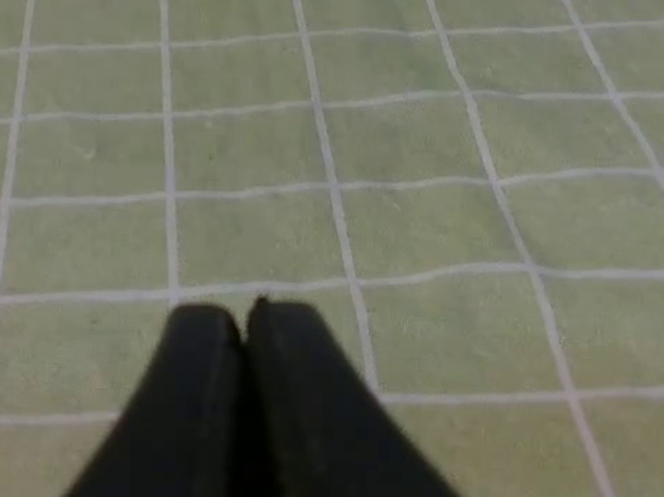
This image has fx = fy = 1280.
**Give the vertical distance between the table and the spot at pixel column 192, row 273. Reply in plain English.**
Its height is 0.000 metres.

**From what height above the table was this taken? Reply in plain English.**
The camera is at 0.249 metres.

